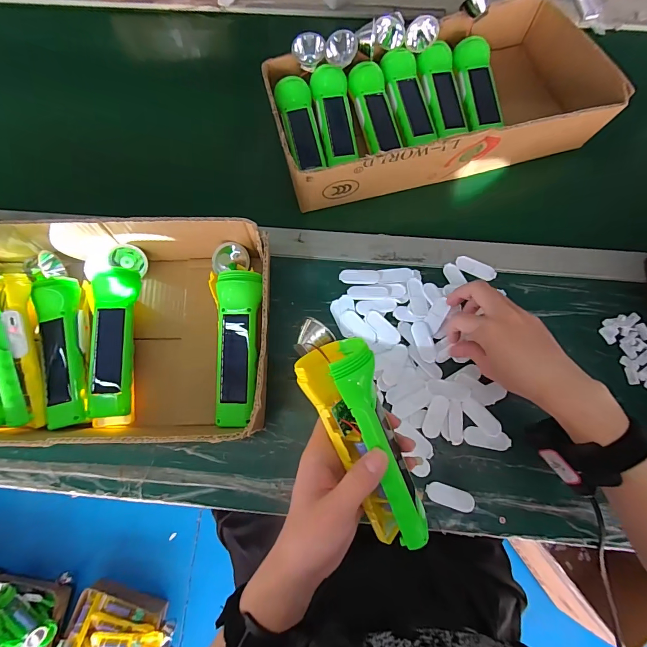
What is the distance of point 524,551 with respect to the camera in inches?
39.30

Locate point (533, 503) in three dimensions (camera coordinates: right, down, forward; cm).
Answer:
(22.6, 19.4, 39.1)

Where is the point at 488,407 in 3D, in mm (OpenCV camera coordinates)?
(186, 95, 409)

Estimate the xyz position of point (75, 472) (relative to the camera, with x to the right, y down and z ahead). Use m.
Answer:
(-0.279, 0.167, 0.397)

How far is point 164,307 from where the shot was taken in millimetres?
437

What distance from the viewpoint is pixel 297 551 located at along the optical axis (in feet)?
0.829

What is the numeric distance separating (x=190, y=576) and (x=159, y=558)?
0.118 metres

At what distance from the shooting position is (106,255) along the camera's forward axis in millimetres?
415

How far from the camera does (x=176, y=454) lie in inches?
15.80

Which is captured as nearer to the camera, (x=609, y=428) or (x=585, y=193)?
(x=609, y=428)

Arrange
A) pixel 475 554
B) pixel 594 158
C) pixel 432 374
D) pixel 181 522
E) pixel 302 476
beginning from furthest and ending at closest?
pixel 181 522 > pixel 594 158 > pixel 475 554 > pixel 432 374 > pixel 302 476

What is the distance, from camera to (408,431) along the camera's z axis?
404 millimetres

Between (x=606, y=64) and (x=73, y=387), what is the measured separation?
2.446 ft

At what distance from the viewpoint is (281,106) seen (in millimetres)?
482

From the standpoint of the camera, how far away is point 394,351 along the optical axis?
42.1 centimetres

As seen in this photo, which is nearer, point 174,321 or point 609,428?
point 609,428

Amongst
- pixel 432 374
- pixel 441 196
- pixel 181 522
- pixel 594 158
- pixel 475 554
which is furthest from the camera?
pixel 181 522

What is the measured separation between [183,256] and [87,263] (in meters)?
0.106

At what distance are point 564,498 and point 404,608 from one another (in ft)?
0.674

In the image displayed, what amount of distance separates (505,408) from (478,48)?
485mm

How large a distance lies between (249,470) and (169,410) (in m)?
0.111

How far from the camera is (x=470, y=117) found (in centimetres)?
48.4
